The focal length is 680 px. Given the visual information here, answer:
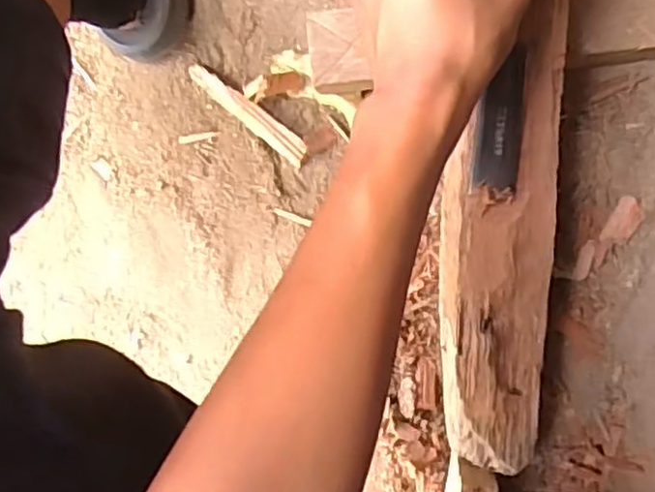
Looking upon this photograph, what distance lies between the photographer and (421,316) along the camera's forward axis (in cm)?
50.5

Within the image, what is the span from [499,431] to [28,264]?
0.408 metres

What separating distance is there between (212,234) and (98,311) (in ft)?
0.397

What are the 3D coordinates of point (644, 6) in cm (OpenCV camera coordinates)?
(20.6, -15.5, 44.3)

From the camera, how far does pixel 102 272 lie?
56.6 centimetres

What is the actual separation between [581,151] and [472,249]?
0.421 feet

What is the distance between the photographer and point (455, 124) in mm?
291

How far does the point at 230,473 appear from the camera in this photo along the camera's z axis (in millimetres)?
214

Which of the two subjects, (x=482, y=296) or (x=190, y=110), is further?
(x=190, y=110)

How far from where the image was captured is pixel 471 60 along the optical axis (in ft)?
0.963

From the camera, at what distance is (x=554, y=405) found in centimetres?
50.6

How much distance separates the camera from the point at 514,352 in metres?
0.421

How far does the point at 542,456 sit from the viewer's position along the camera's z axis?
1.648ft

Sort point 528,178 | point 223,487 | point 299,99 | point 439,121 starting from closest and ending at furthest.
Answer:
point 223,487 → point 439,121 → point 528,178 → point 299,99

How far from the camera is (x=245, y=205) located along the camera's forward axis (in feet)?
1.760

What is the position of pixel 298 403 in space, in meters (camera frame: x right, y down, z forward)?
(-0.010, 0.053, 0.228)

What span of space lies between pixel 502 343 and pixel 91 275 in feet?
1.125

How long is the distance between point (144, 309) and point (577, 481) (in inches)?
14.18

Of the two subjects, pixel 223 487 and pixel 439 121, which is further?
pixel 439 121

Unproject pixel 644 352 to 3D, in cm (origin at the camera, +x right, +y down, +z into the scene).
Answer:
(23.0, 7.7, 49.1)

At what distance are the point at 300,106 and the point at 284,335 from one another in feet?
1.016

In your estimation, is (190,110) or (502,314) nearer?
(502,314)

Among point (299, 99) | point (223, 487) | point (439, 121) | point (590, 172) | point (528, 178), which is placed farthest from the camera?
point (299, 99)
